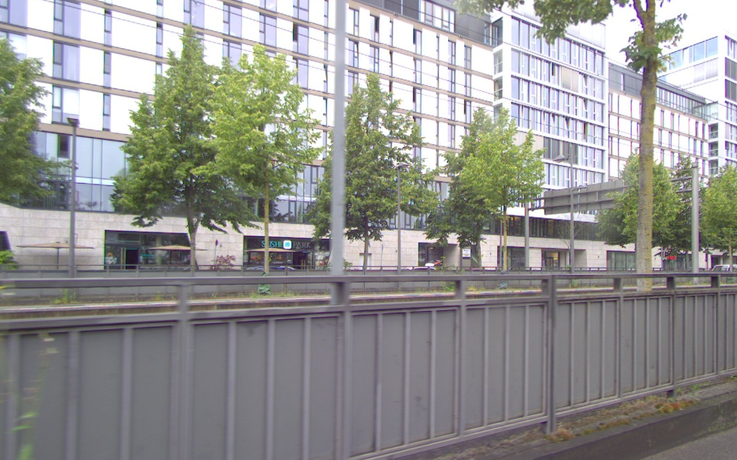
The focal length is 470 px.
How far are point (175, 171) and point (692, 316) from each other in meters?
21.4

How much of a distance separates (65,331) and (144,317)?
5.92 ft

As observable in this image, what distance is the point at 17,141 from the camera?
19132 millimetres

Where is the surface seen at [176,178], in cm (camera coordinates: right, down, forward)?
(-954, -244, 2364)

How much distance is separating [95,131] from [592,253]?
5800 centimetres

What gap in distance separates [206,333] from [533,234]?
53371 mm

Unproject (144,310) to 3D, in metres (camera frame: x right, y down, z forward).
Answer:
(-4.84, 1.68, 10.15)

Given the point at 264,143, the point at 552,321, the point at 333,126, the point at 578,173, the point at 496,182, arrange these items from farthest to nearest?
the point at 578,173
the point at 496,182
the point at 264,143
the point at 552,321
the point at 333,126

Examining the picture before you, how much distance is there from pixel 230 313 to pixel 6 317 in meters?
4.17

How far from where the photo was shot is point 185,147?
27450 mm

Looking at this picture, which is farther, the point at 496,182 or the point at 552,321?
the point at 496,182

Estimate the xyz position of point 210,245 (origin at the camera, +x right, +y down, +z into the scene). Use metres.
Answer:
(-12.50, 1.19, 37.43)

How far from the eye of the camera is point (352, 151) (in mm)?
29586

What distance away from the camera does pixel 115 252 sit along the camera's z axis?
112 ft

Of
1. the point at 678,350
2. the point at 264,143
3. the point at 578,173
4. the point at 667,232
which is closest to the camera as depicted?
the point at 678,350

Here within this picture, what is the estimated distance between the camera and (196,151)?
22503 millimetres

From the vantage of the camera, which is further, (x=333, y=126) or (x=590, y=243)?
(x=590, y=243)

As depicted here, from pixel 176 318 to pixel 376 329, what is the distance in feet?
14.9

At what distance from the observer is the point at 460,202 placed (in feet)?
118

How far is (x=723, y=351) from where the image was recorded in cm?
408

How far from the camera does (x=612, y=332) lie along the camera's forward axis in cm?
321

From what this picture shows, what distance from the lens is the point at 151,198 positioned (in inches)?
900
